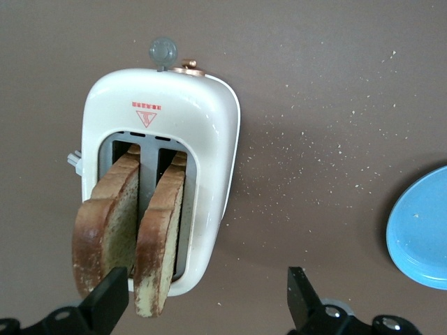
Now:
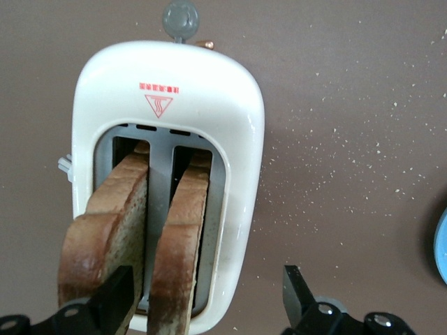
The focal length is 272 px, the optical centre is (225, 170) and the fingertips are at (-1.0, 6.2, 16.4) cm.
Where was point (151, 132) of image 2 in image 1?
[141, 137]
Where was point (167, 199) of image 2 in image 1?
[154, 188]
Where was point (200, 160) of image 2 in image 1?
[180, 160]
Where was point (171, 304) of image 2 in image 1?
[149, 263]
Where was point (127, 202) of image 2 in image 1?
[121, 191]
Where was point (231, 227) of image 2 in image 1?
[202, 210]
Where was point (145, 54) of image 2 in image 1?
[136, 80]
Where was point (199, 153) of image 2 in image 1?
[179, 154]
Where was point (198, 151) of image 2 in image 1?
[178, 153]
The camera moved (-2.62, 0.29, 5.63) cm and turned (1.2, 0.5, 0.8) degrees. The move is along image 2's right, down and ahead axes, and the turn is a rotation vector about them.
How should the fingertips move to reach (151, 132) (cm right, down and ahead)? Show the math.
In image 1: (141, 137)
Lens distortion: small
Without the rotation = (141, 137) rotated by (-1.2, -0.5, -0.8) degrees = (138, 144)
Disparity in x = 138 - 151 = -13 px
Pixels from centre = 138 - 225 = -87 px
Depth = (focal length × move right - pixels from centre × move ahead) / disparity = (272 × (-2.62) - (-87) × 5.63) / (-13) = (-712.64 - (-489.81)) / (-13) = -222.83 / (-13) = 17.1 cm
Right of the camera = (x - centre x) × depth / focal length = (151 - 225) × 17.1 / 272 = -4.7 cm
Down from the camera = (y - centre y) × depth / focal length = (132 - 170) × 17.1 / 272 = -2.4 cm
Offset = (right, down, depth) - fingertips = (-4.7, -2.4, 17.1) - (-1.0, 6.2, 16.4) = (-3.7, -8.6, 0.7) cm
If I closed now, would that point be between the fingertips? no
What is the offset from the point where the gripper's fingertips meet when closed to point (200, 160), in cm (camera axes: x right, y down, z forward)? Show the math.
In image 1: (180, 160)
Lens distortion: small
Without the rotation = (180, 160) rotated by (-1.2, -0.5, -0.8) degrees = (177, 166)
Disparity in x = 177 - 200 = -23 px
Pixels from centre = 177 - 225 = -48 px
Depth = (focal length × move right - pixels from centre × move ahead) / disparity = (272 × (-2.62) - (-48) × 5.63) / (-23) = (-712.64 - (-270.24)) / (-23) = -442.4 / (-23) = 19.2 cm
Right of the camera = (x - centre x) × depth / focal length = (200 - 225) × 19.2 / 272 = -1.8 cm
Down from the camera = (y - centre y) × depth / focal length = (160 - 170) × 19.2 / 272 = -0.7 cm
Offset = (right, down, depth) - fingertips = (-1.8, -0.7, 19.2) - (-1.0, 6.2, 16.4) = (-0.8, -6.9, 2.8) cm
If I closed now, would that point be between the fingertips? no
